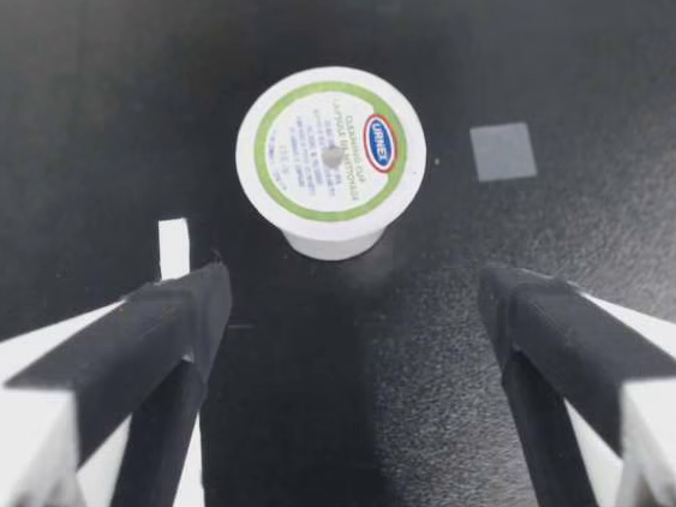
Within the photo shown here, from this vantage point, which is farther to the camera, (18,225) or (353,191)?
(18,225)

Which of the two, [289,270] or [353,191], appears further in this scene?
[289,270]

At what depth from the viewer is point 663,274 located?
22.8 cm

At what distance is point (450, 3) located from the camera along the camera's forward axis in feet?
0.83

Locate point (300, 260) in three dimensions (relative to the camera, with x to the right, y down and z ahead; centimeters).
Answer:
(-1.1, 0.2, 23.2)

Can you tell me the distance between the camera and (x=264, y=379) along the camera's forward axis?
22.4 centimetres

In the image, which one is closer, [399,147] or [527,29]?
[399,147]

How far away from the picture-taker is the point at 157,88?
9.77 inches

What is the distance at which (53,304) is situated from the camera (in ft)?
0.76

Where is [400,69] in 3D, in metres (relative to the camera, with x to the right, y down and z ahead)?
(0.020, -0.060, 0.248)

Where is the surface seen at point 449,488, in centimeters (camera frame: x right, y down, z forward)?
(3.1, 6.6, 21.4)

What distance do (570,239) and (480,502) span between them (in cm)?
8.2

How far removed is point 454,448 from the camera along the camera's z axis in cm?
21.7

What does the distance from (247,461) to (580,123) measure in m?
0.14

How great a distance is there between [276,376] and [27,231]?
8.9cm

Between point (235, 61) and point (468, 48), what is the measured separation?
0.08 m

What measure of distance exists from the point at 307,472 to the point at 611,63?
160 millimetres

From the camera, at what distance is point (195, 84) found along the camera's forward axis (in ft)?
0.81

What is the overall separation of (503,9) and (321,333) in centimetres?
12.4

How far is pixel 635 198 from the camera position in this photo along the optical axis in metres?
0.23

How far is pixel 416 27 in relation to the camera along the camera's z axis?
0.25 m
